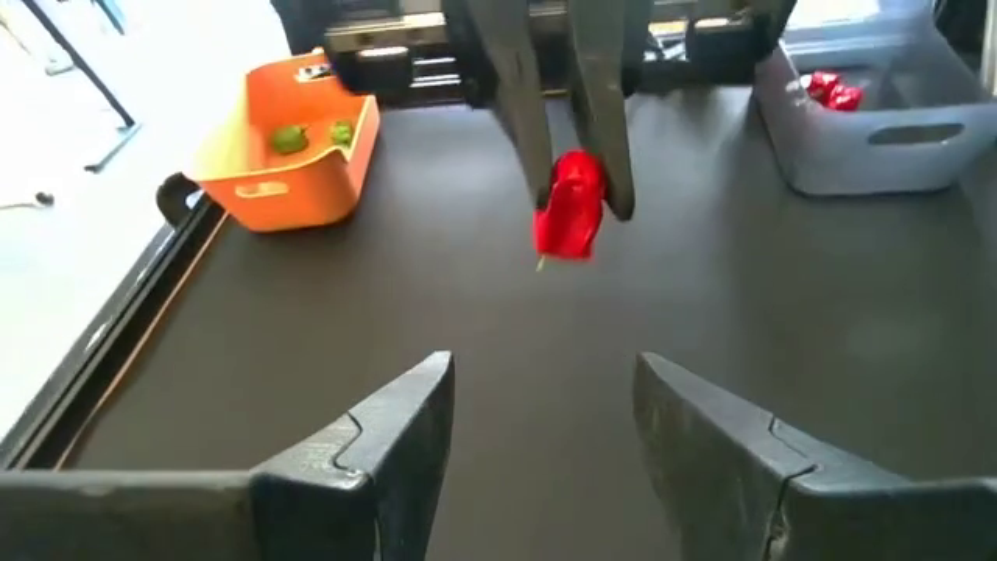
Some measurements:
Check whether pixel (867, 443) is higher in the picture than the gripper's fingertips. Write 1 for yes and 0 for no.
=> 0
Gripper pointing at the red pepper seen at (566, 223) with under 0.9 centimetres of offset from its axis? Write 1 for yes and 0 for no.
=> 0
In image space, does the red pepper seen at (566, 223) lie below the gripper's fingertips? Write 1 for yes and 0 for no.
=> 0
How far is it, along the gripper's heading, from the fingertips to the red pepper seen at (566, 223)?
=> 56 millimetres
